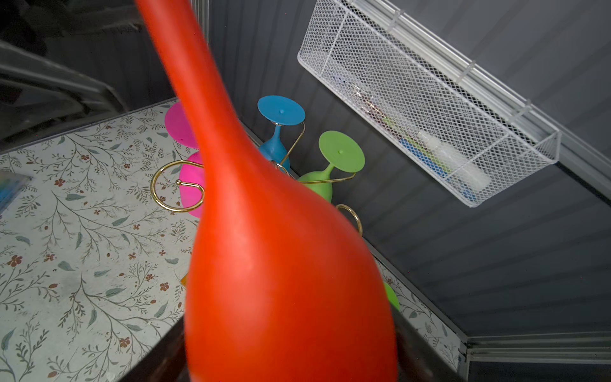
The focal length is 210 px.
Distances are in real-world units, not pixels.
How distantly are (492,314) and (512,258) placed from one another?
193 mm

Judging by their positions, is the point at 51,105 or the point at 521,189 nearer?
the point at 51,105

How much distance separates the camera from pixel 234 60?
677 mm

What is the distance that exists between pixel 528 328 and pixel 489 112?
20.51 inches

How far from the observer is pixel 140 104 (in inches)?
27.85

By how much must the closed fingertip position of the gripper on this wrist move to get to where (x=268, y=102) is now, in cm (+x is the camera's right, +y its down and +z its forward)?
(-4.0, -17.4, 24.5)

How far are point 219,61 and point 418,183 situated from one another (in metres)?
0.70

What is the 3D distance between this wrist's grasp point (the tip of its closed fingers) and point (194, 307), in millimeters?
51

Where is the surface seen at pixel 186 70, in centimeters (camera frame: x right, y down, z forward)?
(-2.2, -2.2, 4.4)

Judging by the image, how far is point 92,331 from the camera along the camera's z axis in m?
0.38

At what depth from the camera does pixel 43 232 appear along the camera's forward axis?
16.76 inches

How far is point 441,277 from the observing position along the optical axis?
0.59m

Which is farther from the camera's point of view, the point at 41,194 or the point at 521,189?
the point at 41,194

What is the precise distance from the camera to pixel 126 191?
1.698ft

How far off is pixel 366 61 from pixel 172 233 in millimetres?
523

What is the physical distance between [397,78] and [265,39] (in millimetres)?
384

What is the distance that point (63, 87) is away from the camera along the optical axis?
83 mm

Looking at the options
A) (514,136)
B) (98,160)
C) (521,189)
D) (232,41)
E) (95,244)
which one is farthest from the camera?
(232,41)

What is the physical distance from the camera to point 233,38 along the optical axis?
0.64 metres

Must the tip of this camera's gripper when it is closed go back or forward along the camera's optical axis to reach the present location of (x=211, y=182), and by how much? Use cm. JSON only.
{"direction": "back", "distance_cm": 4.3}

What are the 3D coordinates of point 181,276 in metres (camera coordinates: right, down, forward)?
(-0.242, 0.182, 0.462)

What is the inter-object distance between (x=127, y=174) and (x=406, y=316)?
0.65 metres

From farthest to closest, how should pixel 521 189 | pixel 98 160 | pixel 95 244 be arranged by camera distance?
pixel 98 160 > pixel 95 244 > pixel 521 189

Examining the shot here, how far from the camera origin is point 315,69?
38.3cm

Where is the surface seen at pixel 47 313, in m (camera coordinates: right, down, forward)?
(-0.426, 0.206, 0.369)

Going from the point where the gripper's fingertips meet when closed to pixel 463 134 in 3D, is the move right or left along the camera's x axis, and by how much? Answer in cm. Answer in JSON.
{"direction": "right", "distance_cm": 26.1}

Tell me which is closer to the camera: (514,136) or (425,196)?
(514,136)
